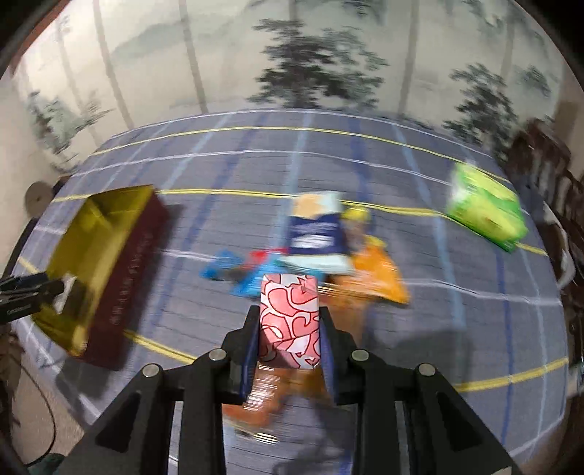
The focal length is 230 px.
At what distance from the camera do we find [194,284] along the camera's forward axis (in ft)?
0.736

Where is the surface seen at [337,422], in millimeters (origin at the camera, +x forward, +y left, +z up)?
(144, -41, -141)

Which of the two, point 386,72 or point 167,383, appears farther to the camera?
point 386,72

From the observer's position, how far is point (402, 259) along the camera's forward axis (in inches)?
8.98

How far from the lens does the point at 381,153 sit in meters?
0.356

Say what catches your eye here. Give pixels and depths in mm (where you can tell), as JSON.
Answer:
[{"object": "dark chair", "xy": [548, 160]}, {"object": "navy-and-white pack", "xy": [317, 234], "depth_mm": 213}, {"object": "pink-and-white patterned box", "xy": [289, 314], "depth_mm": 108}, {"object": "green bag", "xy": [485, 208]}]

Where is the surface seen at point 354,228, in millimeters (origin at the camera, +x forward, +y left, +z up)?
(227, -70, 25)

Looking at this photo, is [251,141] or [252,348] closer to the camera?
[252,348]

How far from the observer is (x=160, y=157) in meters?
0.398

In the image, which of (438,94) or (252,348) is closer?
(252,348)

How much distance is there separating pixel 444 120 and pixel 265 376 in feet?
4.054

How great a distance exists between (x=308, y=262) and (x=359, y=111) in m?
0.984

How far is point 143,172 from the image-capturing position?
370 millimetres

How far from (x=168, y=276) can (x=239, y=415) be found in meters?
0.168

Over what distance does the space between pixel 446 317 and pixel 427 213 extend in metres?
0.144

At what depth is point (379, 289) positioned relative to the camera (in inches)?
7.16

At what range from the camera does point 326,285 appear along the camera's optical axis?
0.188m

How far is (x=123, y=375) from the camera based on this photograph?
0.533 feet
